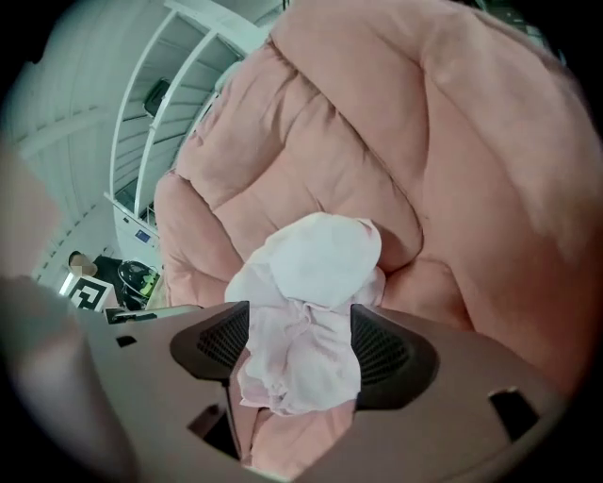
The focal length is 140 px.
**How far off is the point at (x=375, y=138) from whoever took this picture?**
13.9 centimetres.

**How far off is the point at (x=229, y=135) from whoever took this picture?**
21.0 centimetres.

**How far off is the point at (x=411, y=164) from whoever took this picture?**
13.7 centimetres.

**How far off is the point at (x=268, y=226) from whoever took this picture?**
27.2 centimetres.

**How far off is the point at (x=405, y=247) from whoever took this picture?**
18.4 centimetres.

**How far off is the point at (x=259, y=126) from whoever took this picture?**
19.8 centimetres.

